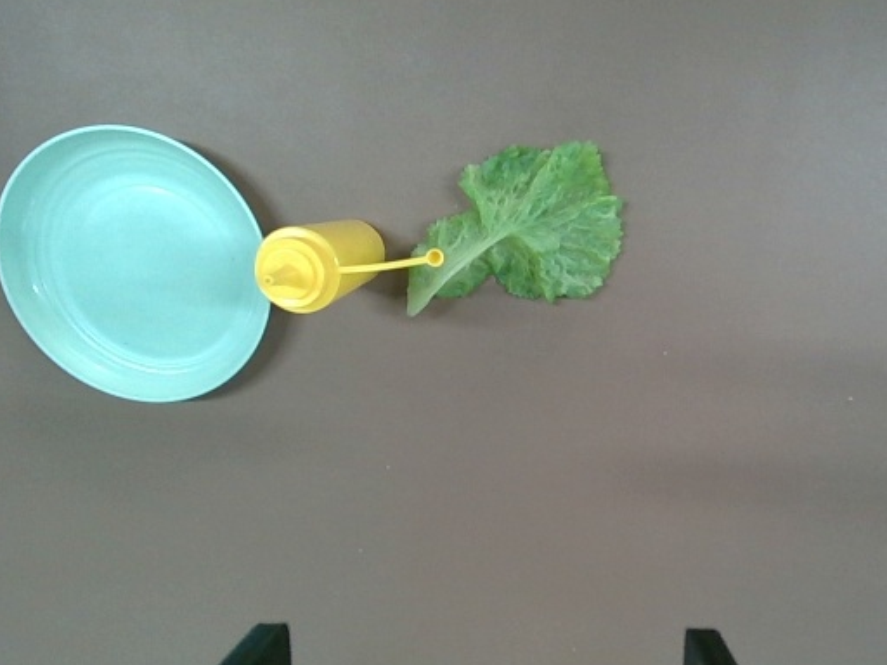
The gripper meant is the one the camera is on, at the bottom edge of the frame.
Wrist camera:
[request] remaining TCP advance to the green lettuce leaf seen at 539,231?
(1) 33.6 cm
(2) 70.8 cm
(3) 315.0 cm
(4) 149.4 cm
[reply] 1
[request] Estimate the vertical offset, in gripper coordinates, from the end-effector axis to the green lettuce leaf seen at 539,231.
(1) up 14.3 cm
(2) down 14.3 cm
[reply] 1
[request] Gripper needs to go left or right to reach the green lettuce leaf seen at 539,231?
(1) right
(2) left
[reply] 1
